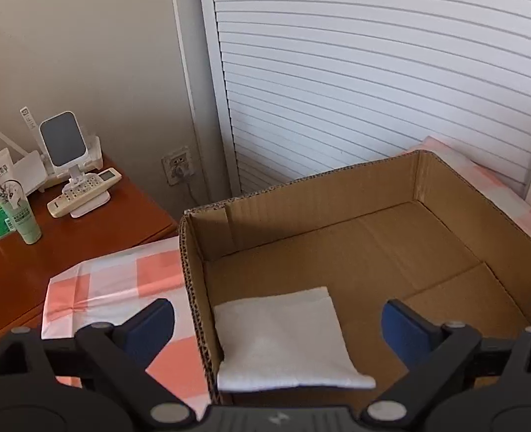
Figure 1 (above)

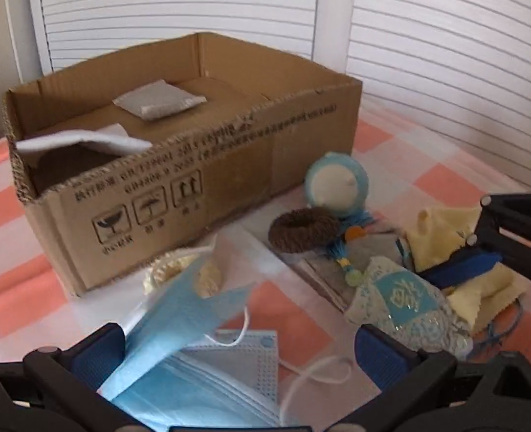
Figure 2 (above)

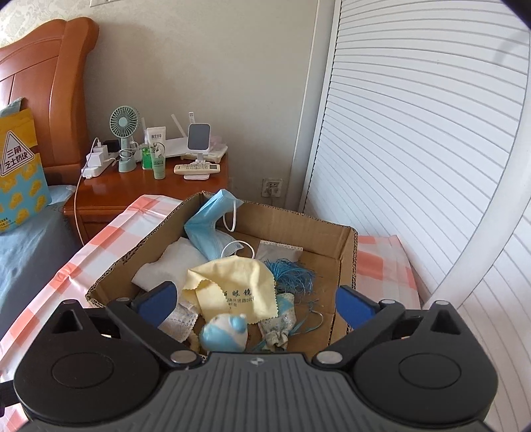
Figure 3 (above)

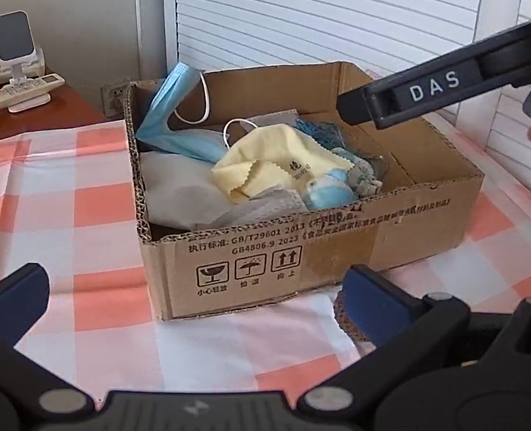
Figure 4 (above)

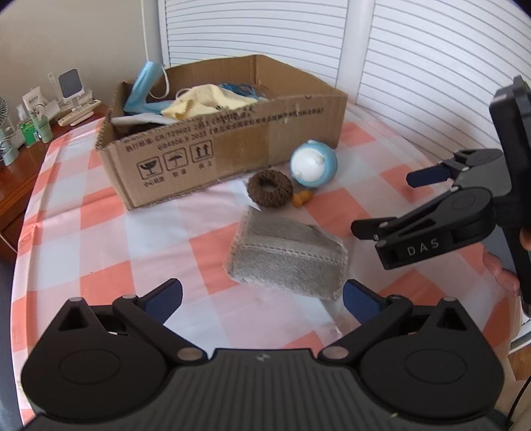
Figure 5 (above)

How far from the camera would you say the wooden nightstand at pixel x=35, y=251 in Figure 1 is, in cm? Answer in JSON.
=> {"estimate_cm": 47.7}
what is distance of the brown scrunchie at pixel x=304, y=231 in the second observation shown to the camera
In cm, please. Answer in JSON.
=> {"estimate_cm": 22.0}
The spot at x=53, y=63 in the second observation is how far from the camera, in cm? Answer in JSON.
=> {"estimate_cm": 76.9}
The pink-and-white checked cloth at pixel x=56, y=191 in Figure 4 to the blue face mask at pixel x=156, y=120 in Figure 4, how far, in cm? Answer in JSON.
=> {"estimate_cm": 11.7}
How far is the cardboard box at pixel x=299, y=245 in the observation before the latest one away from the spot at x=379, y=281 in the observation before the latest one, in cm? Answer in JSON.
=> {"estimate_cm": 16.6}
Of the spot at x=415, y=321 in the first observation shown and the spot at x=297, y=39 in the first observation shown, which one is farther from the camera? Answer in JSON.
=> {"estimate": "spot at x=297, y=39 in the first observation shown"}
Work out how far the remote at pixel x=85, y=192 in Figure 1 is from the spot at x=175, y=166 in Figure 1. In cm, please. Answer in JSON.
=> {"estimate_cm": 42.4}
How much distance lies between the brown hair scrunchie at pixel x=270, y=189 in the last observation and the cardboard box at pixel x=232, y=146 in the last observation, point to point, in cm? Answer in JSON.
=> {"estimate_cm": 5.3}
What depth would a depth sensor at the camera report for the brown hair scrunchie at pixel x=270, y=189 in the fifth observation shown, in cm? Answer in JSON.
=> {"estimate_cm": 22.9}
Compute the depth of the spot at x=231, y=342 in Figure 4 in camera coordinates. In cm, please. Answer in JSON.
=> {"estimate_cm": 28.9}
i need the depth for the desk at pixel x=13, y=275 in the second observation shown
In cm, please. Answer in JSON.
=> {"estimate_cm": 20.0}
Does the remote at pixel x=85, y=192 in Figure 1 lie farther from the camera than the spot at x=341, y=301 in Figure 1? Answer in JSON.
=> {"estimate": true}
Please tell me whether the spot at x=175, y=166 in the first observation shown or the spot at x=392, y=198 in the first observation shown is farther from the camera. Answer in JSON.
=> {"estimate": "spot at x=175, y=166 in the first observation shown"}
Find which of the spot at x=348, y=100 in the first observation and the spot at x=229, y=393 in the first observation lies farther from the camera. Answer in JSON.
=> {"estimate": "spot at x=348, y=100 in the first observation"}
